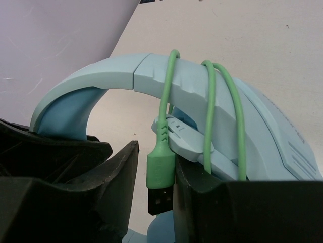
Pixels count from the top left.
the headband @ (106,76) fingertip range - 6.6 centimeters
